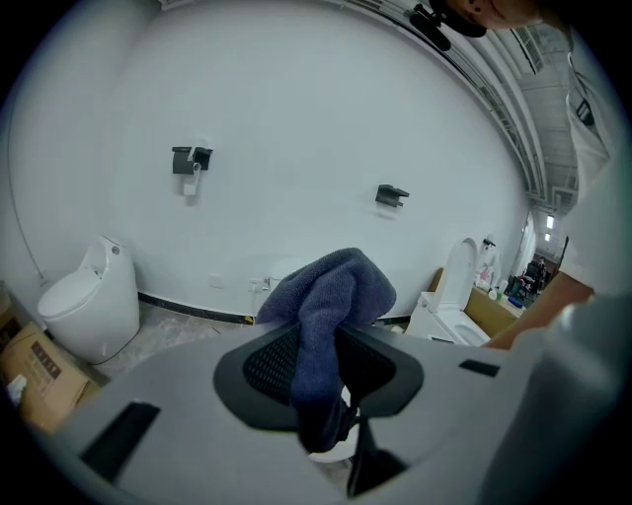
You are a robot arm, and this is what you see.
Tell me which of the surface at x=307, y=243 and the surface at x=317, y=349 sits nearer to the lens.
The surface at x=317, y=349, it seems.
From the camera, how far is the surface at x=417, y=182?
Roughly 833 mm.
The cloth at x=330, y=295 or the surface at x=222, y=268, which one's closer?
That's the cloth at x=330, y=295.
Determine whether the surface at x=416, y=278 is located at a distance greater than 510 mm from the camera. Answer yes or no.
yes
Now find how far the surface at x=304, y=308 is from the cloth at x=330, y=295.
21 mm
